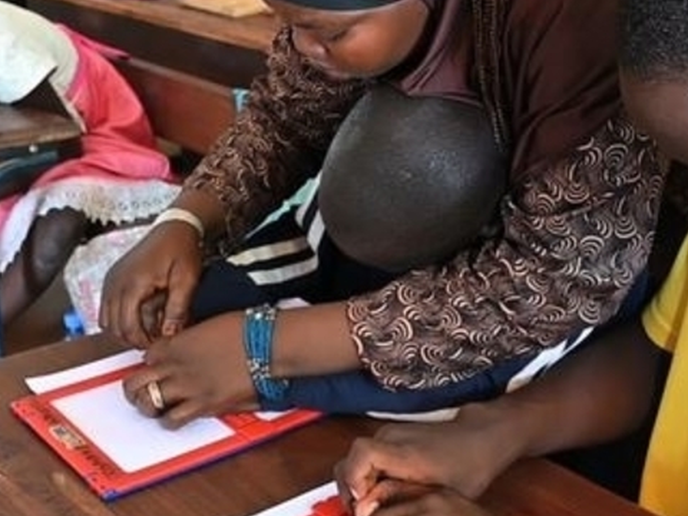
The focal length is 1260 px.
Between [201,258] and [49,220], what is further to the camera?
[49,220]

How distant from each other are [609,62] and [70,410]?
563mm

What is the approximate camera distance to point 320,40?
3.43ft

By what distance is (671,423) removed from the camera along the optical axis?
107 centimetres

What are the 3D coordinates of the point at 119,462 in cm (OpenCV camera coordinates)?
(-19, 17, 106)

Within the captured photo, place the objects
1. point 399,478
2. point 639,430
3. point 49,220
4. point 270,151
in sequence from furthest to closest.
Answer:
point 49,220 > point 270,151 > point 639,430 > point 399,478

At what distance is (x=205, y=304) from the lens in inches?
50.6

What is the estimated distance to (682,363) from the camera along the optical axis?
3.46 ft

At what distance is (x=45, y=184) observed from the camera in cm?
248

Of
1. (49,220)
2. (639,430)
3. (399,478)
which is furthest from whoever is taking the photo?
(49,220)

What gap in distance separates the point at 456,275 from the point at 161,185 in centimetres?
157

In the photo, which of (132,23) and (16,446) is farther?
(132,23)

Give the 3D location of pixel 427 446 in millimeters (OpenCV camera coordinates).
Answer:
(66, 148, 984)

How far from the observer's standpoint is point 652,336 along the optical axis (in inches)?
43.4

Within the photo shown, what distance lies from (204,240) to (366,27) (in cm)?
42

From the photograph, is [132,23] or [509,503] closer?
[509,503]

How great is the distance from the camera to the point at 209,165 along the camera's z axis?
1.43 m

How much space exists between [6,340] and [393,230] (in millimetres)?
1979

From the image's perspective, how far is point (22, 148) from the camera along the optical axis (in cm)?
225

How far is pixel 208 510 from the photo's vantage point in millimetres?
1002

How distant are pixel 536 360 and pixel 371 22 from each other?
1.10ft

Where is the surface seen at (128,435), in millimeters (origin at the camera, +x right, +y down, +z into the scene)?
(-188, 155, 1107)

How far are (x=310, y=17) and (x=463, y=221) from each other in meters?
0.20
